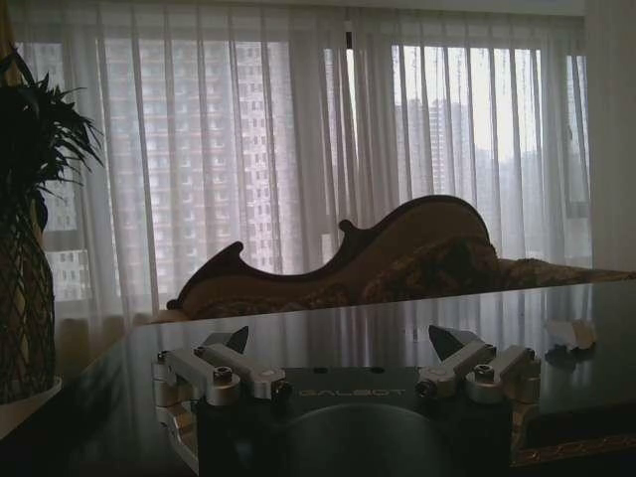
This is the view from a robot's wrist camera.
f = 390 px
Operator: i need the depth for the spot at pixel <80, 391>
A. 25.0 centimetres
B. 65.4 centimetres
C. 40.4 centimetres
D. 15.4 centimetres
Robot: C.
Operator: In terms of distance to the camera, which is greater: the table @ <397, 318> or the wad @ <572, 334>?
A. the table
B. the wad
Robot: A.
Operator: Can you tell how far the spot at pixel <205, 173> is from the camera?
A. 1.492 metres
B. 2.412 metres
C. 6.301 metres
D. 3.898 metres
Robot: B.
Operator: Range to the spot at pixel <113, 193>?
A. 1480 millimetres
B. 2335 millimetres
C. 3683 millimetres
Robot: B.
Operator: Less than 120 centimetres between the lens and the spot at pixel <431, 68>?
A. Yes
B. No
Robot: B.
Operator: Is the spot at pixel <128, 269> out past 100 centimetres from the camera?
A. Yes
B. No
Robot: A.
